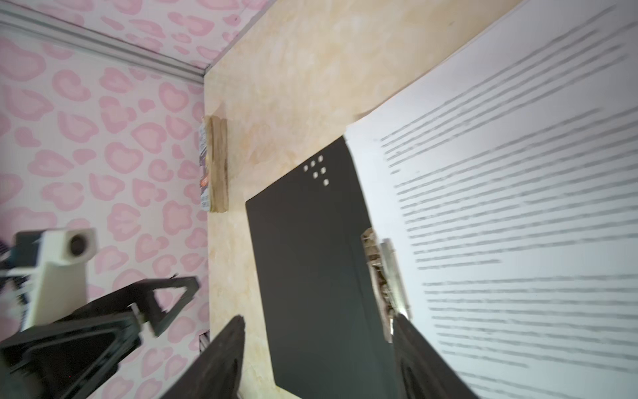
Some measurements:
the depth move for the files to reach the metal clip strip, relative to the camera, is farther
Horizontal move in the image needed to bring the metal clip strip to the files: right.
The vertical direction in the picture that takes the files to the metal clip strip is down.
